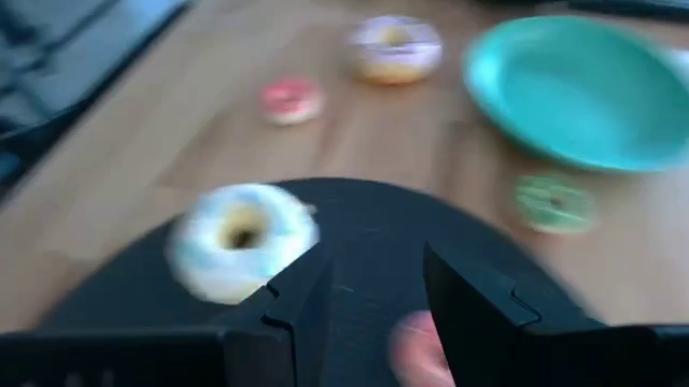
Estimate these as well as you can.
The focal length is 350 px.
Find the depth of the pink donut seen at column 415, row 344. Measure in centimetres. 17.2 centimetres
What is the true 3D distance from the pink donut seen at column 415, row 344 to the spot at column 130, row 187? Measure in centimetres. 23.6 centimetres
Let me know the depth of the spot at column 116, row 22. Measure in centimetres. 40.1 centimetres
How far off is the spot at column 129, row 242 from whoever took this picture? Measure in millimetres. 241 millimetres
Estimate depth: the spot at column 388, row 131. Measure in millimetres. 297 millimetres
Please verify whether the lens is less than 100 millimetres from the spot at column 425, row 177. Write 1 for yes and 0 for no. 0
